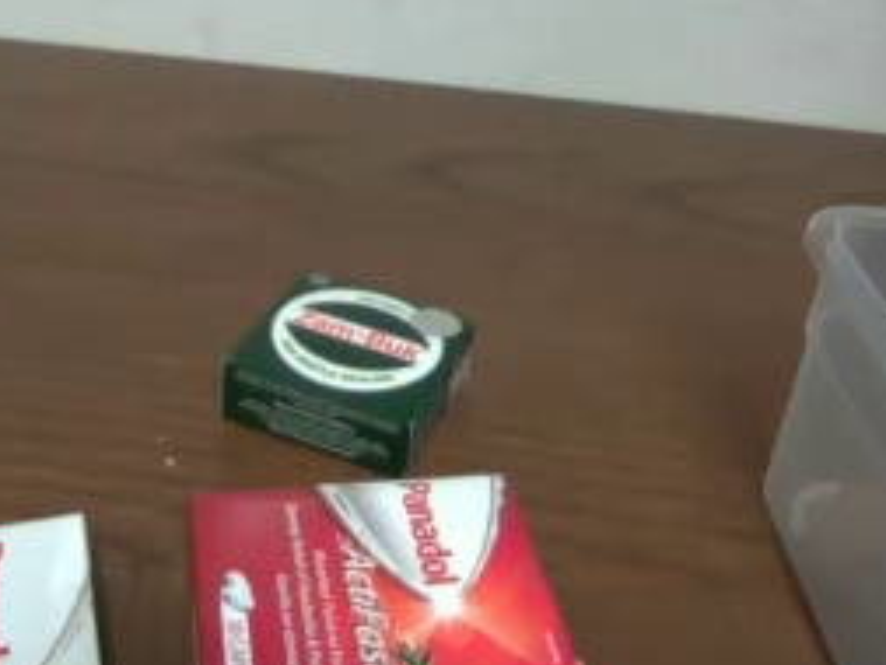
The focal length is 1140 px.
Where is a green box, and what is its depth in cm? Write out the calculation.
Position in the image: (341, 376)
Endpoints: (246, 332), (444, 402)
Apparent size = sqrt((444 - 246)**2 + (402 - 332)**2) = 210 px
True size ~ 6.8 cm
Distance from the camera = focal length * true size / apparent size = 1140 * 6.8 / 210 = 36.9 cm
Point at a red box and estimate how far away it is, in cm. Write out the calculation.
Position in the image: (386, 663)
Endpoints: (199, 646), (559, 617)
Apparent size = sqrt((559 - 199)**2 + (646 - 617)**2) = 361 px
True size ~ 8.5 cm
Distance from the camera = focal length * true size / apparent size = 1140 * 8.5 / 361 = 26.8 cm
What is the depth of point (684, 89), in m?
0.631
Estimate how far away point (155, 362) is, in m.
0.388
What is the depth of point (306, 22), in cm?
59.8
